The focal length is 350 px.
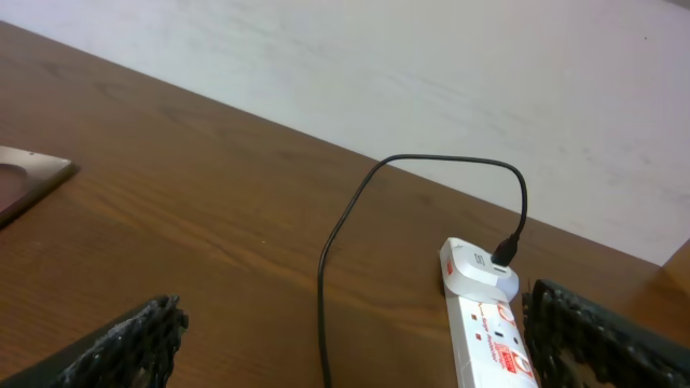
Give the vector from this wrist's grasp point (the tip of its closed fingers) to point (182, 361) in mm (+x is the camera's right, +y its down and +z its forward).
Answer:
(-108, 80, 141)

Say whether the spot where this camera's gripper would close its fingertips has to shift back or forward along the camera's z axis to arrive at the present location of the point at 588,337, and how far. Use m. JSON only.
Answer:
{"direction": "back", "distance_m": 0.026}

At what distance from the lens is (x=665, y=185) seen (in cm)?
56.4

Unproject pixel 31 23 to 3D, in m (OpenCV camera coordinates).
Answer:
(-0.552, -0.301, 0.618)

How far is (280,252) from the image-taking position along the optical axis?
0.352 meters

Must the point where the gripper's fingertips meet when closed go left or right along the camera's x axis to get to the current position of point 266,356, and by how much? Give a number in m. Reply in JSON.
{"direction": "left", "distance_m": 0.055}

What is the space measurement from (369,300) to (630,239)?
56.2 cm

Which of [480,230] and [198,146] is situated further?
[480,230]

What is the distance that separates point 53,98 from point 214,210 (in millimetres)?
301

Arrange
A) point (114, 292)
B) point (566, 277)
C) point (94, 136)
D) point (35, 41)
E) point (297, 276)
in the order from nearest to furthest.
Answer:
point (114, 292) < point (297, 276) < point (94, 136) < point (566, 277) < point (35, 41)

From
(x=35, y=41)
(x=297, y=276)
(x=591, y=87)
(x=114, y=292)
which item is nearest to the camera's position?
(x=114, y=292)

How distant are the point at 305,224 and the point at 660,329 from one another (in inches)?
18.62

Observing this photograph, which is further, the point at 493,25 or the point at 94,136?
the point at 493,25

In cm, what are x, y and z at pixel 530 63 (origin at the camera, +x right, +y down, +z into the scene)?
(28.3, -19.4, 51.9)

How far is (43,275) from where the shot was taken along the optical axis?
0.840ft

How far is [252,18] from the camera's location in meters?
0.553

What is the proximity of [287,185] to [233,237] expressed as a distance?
0.425 feet

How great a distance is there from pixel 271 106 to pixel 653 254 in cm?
73.1

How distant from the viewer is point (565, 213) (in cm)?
61.6

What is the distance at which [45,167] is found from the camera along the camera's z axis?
336 mm

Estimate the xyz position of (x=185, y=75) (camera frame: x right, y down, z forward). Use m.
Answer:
(-0.276, -0.206, 0.615)

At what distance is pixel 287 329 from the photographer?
28.1 centimetres

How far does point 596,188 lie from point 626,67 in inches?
7.64

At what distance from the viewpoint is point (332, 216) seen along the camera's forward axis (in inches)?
17.14

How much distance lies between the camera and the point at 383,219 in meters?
0.463

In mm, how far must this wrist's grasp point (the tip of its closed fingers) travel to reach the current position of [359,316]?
233
